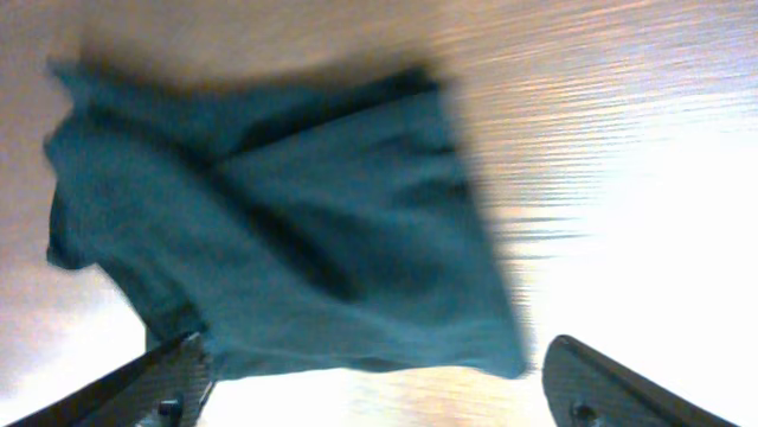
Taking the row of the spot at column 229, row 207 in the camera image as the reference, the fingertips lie below it.
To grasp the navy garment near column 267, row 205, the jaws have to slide left.
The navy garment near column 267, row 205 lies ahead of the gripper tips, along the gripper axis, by 12.4 cm.
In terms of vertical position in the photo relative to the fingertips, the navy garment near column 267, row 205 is further up.
